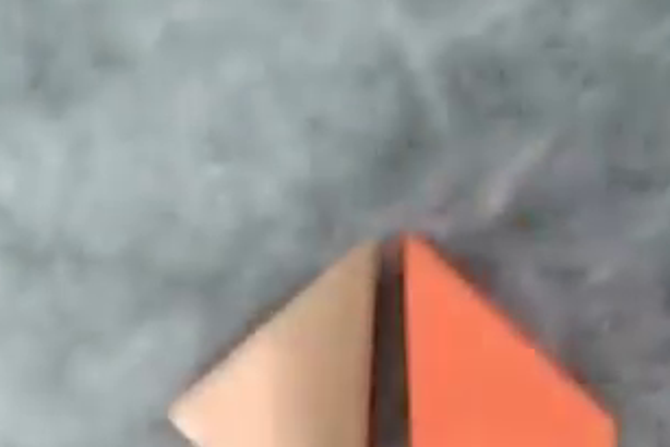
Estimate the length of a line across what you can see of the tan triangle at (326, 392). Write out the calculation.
True span: about 2.0 cm
Edge pixels: (265, 323), (370, 441)
Apparent span = sqrt((370 - 265)^2 + (441 - 323)^2) = 158 px
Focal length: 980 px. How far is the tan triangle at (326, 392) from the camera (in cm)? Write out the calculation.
Distance = focal length * true span / apparent span = 980 * 2.0 / 158 = 12.4 cm
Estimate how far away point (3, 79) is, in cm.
11.6
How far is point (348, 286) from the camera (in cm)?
12.1
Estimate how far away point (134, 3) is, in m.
0.114
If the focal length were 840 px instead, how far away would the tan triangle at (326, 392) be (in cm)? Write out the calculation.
Distance = focal length * true span / apparent span = 840 * 2.0 / 158 = 10.6 cm
